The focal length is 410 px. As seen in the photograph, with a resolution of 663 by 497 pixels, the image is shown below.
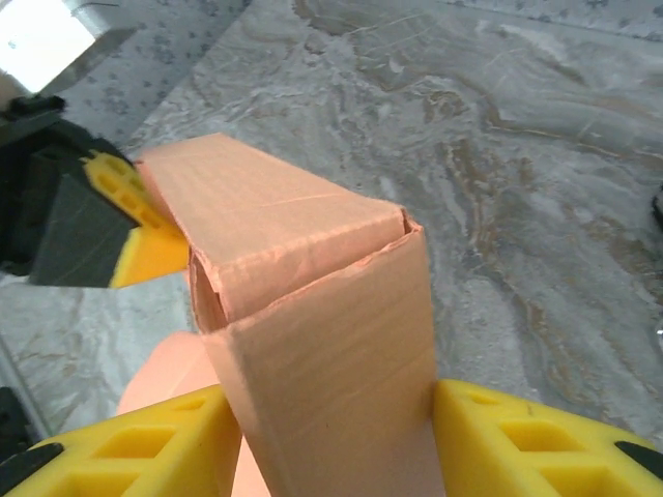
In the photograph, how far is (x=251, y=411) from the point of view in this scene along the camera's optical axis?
6.8 centimetres

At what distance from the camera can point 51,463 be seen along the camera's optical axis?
0.060 meters

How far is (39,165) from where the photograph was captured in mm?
161

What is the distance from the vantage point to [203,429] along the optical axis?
0.071 m

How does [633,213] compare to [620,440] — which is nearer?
[620,440]

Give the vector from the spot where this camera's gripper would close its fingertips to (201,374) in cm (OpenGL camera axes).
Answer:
(-7.4, -3.4, -13.0)

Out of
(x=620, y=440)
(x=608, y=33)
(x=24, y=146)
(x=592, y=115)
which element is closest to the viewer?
(x=620, y=440)

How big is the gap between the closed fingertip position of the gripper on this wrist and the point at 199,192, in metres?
0.064

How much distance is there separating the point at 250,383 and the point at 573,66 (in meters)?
0.498

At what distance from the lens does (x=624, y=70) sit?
404 millimetres

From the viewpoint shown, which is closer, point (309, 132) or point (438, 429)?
point (438, 429)

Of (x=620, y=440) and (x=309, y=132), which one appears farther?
(x=309, y=132)

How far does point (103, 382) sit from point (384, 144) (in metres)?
0.427

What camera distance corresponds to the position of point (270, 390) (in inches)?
2.65

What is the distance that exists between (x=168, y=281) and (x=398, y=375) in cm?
46.3

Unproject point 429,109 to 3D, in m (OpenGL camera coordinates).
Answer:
(0.111, 0.162, -0.466)

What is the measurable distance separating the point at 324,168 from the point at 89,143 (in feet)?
1.036

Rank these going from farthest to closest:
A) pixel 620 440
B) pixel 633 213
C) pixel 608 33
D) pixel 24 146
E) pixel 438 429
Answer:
1. pixel 608 33
2. pixel 633 213
3. pixel 24 146
4. pixel 438 429
5. pixel 620 440

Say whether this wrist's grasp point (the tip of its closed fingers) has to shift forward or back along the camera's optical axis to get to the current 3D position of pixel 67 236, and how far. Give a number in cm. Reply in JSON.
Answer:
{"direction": "forward", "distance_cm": 7.9}

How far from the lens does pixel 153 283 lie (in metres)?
0.500

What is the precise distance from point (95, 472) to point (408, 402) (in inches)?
2.35

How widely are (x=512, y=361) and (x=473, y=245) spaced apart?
110mm

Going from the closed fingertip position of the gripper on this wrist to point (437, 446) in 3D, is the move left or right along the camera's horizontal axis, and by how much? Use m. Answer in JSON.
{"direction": "right", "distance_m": 0.023}

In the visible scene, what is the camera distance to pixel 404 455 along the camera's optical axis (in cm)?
9.3

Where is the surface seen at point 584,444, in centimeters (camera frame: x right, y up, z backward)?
(3.9, -3.0, -6.2)

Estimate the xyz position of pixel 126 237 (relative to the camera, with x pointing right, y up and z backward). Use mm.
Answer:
(-91, 5, -177)

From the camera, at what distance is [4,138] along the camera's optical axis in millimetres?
151
